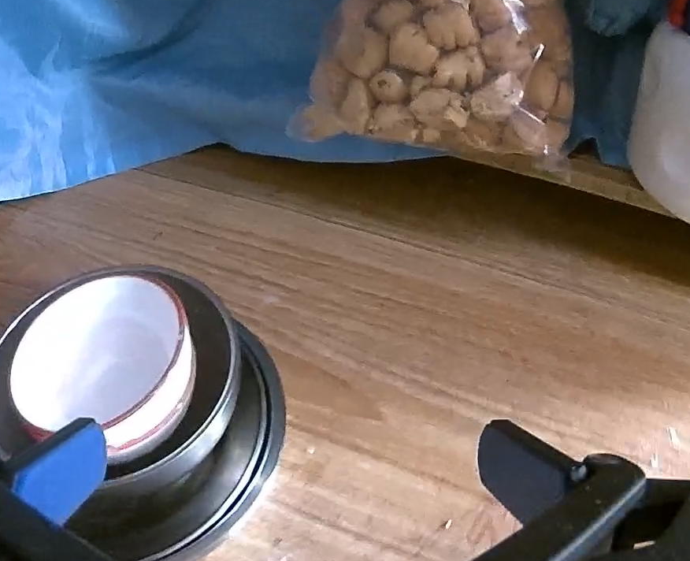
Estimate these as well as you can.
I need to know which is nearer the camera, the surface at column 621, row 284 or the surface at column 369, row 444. the surface at column 369, row 444
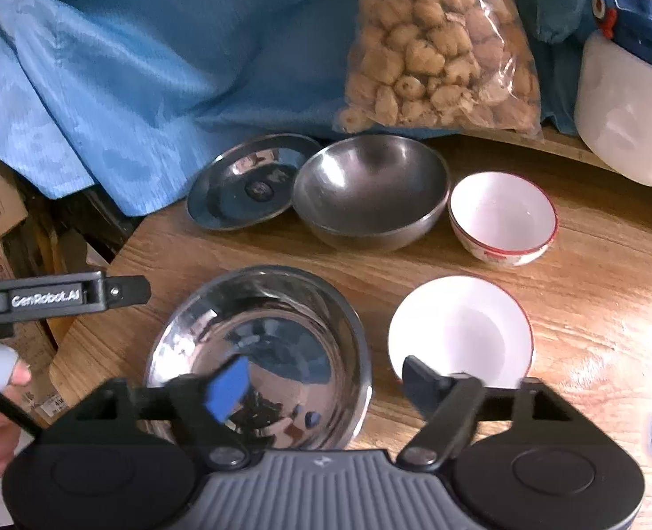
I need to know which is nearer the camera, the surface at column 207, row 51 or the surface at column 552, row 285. the surface at column 552, row 285
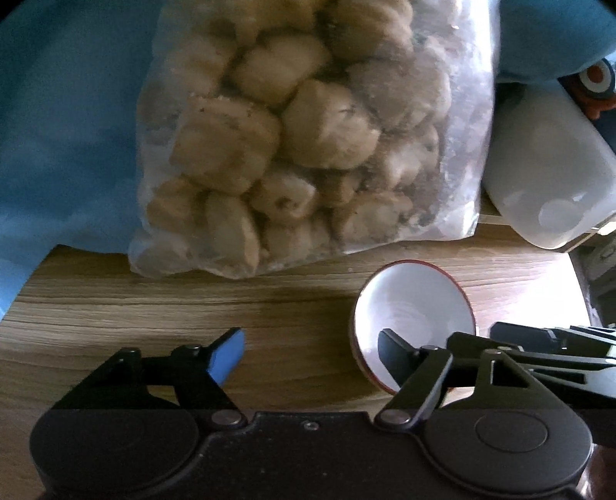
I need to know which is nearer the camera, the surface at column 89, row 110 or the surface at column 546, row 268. the surface at column 89, row 110
